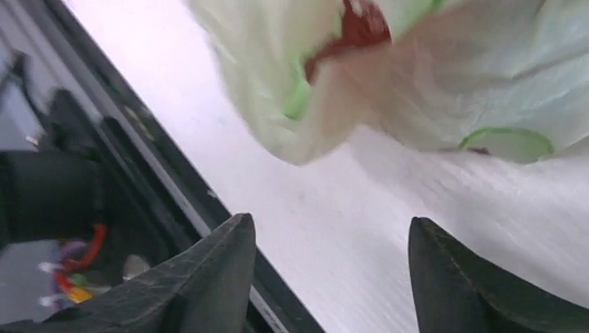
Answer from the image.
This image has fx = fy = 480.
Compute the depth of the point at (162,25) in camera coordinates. 0.327 m.
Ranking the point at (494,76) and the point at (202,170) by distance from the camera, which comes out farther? The point at (202,170).
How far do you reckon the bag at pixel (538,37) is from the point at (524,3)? 0.009 m.
